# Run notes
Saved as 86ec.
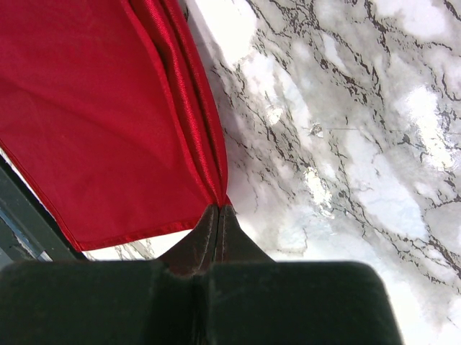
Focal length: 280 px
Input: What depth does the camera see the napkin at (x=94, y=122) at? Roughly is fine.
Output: 20 cm.
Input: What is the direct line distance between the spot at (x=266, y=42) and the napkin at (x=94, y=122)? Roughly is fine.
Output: 13 cm.
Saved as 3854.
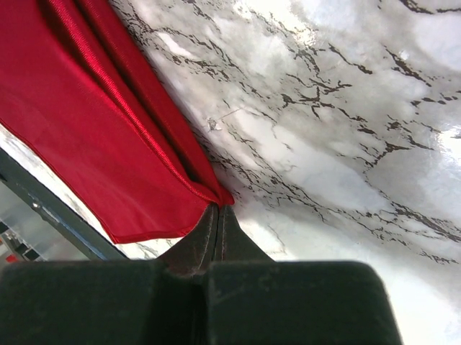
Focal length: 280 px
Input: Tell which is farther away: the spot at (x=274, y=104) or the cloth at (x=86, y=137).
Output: The cloth at (x=86, y=137).
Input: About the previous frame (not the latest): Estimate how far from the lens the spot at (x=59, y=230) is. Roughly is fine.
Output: 30 cm.
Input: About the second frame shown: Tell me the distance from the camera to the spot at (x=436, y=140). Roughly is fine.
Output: 9 cm.
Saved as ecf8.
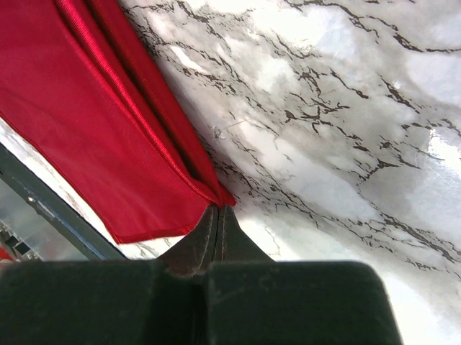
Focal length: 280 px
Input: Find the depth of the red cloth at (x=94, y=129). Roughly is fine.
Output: 21 cm.
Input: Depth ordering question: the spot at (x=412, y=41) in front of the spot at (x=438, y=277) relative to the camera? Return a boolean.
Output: True
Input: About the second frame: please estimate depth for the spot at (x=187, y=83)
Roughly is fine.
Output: 13 cm.
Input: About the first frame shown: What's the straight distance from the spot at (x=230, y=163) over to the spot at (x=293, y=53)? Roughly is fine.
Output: 7 cm.
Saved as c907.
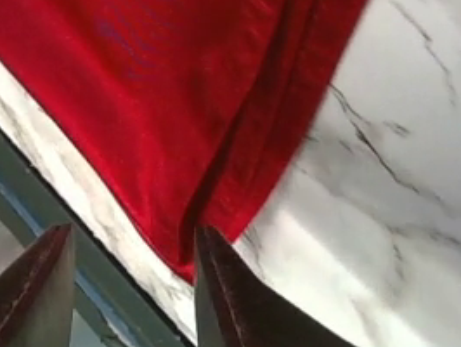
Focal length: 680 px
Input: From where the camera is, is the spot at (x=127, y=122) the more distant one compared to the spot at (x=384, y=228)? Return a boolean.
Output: True
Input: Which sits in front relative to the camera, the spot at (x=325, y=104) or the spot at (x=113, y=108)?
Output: The spot at (x=325, y=104).
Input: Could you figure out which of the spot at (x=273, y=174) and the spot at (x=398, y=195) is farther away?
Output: The spot at (x=273, y=174).
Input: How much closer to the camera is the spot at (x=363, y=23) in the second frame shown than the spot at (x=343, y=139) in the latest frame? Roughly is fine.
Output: 6 cm.
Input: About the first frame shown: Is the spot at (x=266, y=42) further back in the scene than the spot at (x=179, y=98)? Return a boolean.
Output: False
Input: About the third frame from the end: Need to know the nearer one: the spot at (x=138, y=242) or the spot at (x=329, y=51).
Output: The spot at (x=329, y=51).
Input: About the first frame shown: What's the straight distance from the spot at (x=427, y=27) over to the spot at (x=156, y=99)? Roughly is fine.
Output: 14 cm.
